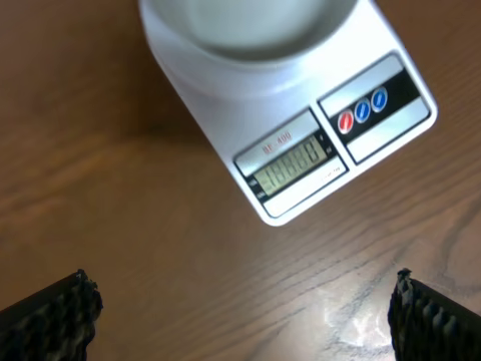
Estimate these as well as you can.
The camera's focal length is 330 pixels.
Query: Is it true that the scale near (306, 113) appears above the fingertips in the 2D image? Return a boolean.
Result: true
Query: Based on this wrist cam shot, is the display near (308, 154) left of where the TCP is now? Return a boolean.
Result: false
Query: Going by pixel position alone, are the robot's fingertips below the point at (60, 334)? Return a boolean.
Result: false
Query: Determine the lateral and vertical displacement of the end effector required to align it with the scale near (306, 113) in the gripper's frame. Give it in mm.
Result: right: 43 millimetres, up: 12 millimetres
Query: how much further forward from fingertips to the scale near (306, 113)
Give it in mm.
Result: 160 millimetres
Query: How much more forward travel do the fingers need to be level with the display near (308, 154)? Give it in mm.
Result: 151 millimetres
